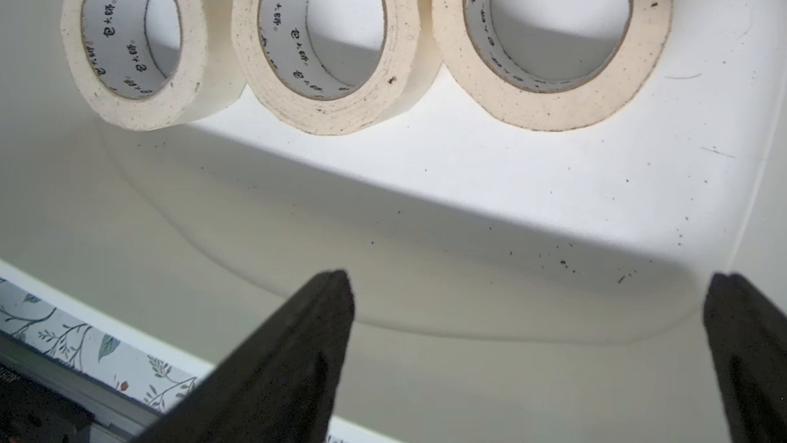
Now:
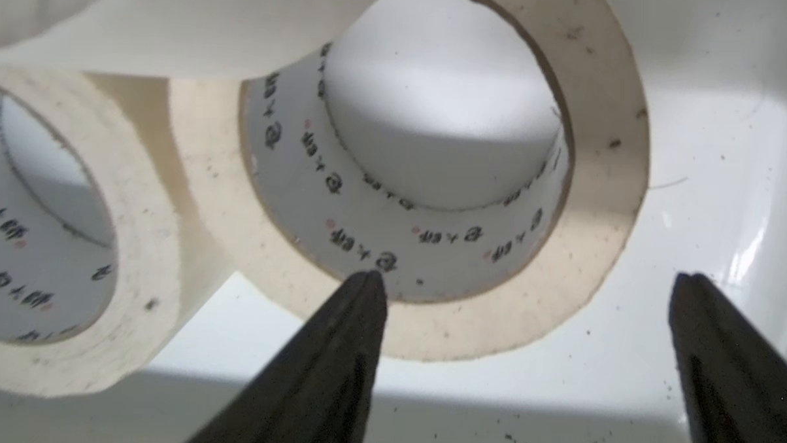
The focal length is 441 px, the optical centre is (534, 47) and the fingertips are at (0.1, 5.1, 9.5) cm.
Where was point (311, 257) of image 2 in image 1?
[484, 59]
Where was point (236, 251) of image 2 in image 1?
[446, 51]
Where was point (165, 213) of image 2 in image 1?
[415, 26]
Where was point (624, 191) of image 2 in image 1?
[656, 33]
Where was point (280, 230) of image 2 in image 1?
[471, 41]
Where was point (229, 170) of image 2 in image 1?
[454, 4]
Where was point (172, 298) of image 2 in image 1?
[404, 77]
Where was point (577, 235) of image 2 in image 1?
[629, 57]
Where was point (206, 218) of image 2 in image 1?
[435, 30]
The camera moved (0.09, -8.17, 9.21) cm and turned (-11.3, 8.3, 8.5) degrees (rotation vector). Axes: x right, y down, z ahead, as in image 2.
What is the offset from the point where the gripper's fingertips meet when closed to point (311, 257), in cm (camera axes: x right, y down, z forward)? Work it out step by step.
Match in image 1: (484, 59)
Lens distortion: small
Corrected for the turn = (484, 59) rotated by (11.3, -8.3, -8.5) degrees = (413, -17)
Shift in y = -17 - 257 = -274 px
Pixels from centre = -17 - 47 = -64 px
Depth = (focal length * move down - pixels from centre * move ahead) / shift = (441 * (-8.17) - (-64) * 9.21) / (-274) = (-3602.97 - (-589.44)) / (-274) = -3013.53 / (-274) = 11.0 cm
Right of the camera: about -5.6 cm
Down from the camera: about 4.9 cm
From the fingertips = (right, down, depth) - fingertips = (-5.6, 4.9, 11.0) - (0.1, 5.1, 9.5) = (-5.7, -0.2, 1.5) cm
Would the fingertips close on that exact spot? no
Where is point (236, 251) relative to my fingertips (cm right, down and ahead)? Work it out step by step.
Match in image 1: (446, 51)
Lens distortion: small
Corrected for the turn = (446, 51) rotated by (11.3, -8.3, -8.5) degrees = (370, -20)
Shift in y = -20 - 251 = -271 px
Pixels from centre = -20 - 47 = -67 px
Depth = (focal length * move down - pixels from centre * move ahead) / shift = (441 * (-8.17) - (-67) * 9.21) / (-271) = (-3602.97 - (-617.07)) / (-271) = -2985.9 / (-271) = 11.0 cm
Right of the camera: about -7.4 cm
Down from the camera: about 4.8 cm
From the fingertips = (right, down, depth) - fingertips = (-7.4, 4.8, 11.0) - (0.1, 5.1, 9.5) = (-7.5, -0.3, 1.5) cm
Would the fingertips close on that exact spot? no
